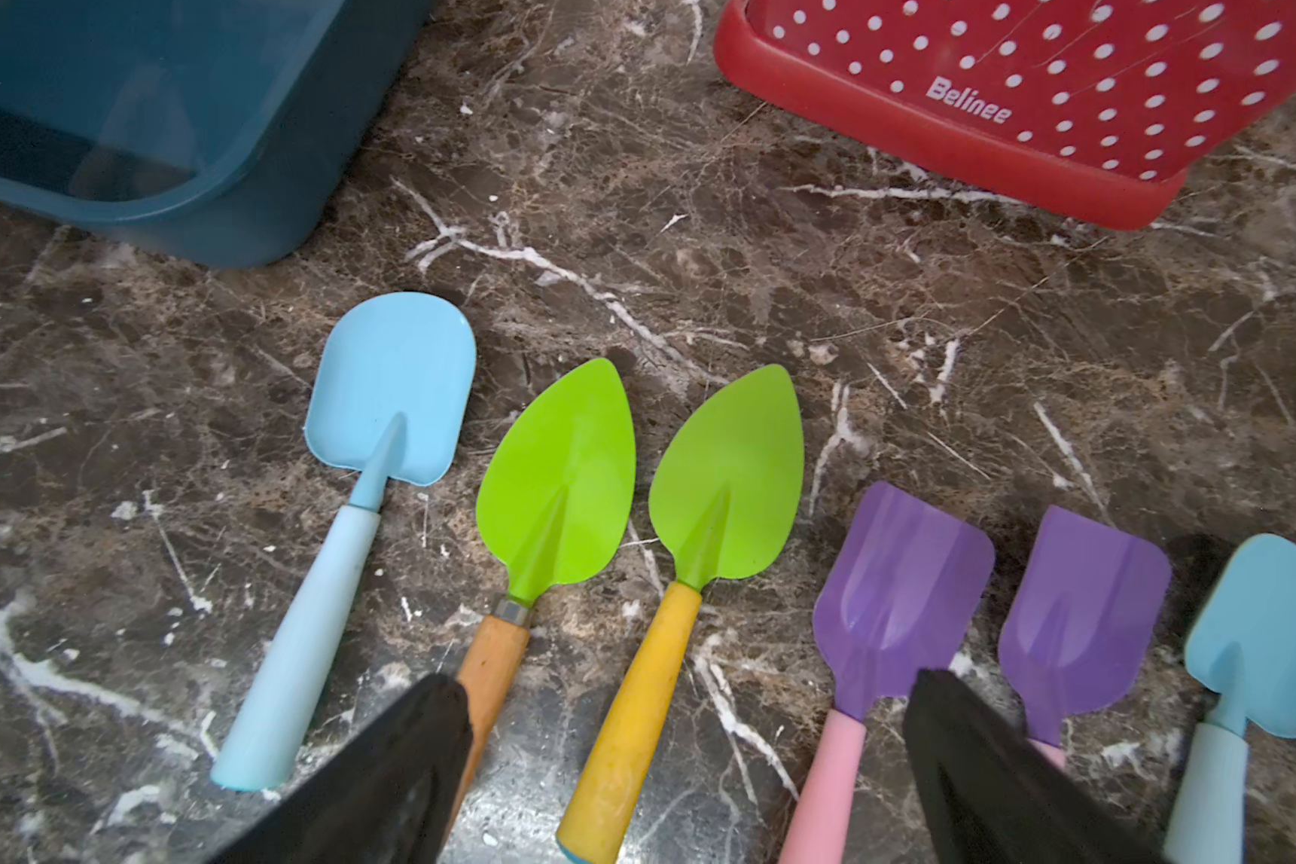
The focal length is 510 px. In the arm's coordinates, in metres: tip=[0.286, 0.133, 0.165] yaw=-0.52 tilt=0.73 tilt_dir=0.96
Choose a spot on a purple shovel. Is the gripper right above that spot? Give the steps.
Purple shovel: pixel (898, 578)
Spot straight below the gripper: (662, 616)
Error right in the picture ≈ 0.111 m
Error up in the picture ≈ 0.017 m
Picture right, in the arm's axes = (cos(yaw), sin(yaw)) = (cos(-0.52), sin(-0.52)) = (0.868, -0.497)
Picture up, in the arm's axes = (-sin(yaw), cos(yaw)) = (0.497, 0.868)
Move = error right × picture right + error up × picture up = 0.111 × (0.868, -0.497) + 0.017 × (0.497, 0.868) = (0.105, -0.040) m
Target = tip + move = (0.286, 0.133) + (0.105, -0.040) = (0.391, 0.093) m
Length of the move = √(0.105² + (-0.040)²) = 0.112 m
Lined up (within 0.02 m)? 0.112 ≥ 0.02, so no
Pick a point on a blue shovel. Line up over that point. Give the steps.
Blue shovel: pixel (392, 391)
Spot straight below the gripper: (662, 616)
Error right in the picture ≈ -0.138 m
Error up in the picture ≈ 0.097 m
Picture right, in the arm's axes = (cos(yaw), sin(yaw)) = (cos(-0.52), sin(-0.52)) = (0.868, -0.497)
Picture up, in the arm's axes = (-sin(yaw), cos(yaw)) = (0.497, 0.868)
Move = error right × picture right + error up × picture up = -0.138 × (0.868, -0.497) + 0.097 × (0.497, 0.868) = (-0.072, 0.153) m
Target = tip + move = (0.286, 0.133) + (-0.072, 0.153) = (0.214, 0.286) m
Length of the move = √((-0.072)² + 0.153²) = 0.169 m
Lined up before the move (within 0.02 m)? 0.169 ≥ 0.02, so no
